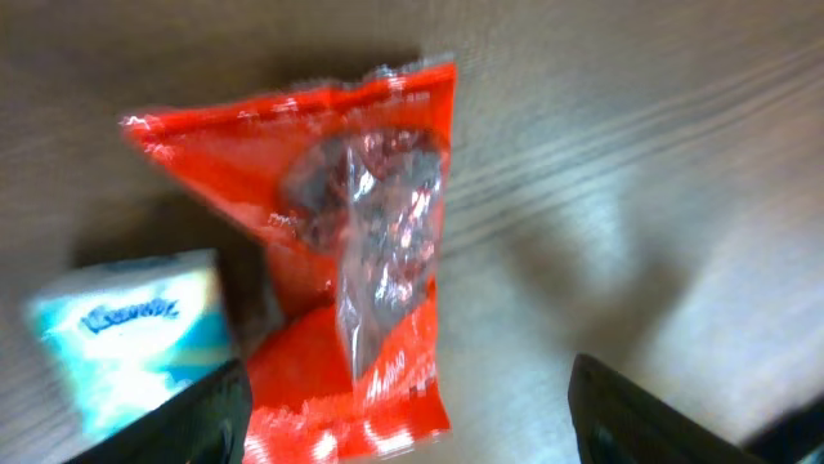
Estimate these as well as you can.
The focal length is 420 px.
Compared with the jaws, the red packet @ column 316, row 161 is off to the left.
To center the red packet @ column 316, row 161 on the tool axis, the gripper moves 0.031 m to the left and 0.033 m up.
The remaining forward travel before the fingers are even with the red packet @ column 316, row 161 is 0.061 m.
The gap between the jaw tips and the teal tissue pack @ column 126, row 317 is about 0.097 m.
